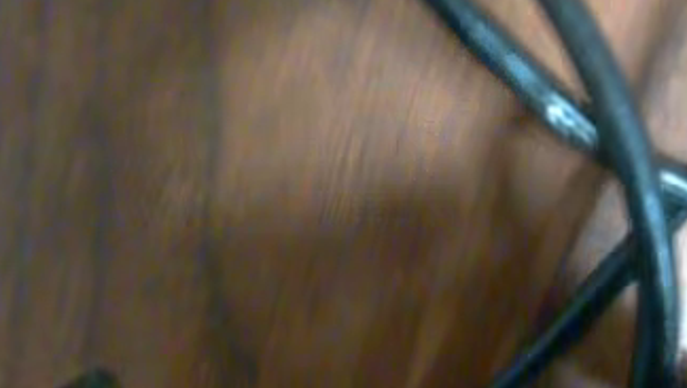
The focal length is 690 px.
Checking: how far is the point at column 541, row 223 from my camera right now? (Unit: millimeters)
99 millimeters
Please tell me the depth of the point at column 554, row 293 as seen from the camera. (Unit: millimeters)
99 millimeters
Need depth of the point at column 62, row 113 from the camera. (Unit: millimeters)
113 millimeters
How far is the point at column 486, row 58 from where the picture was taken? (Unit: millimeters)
100 millimeters
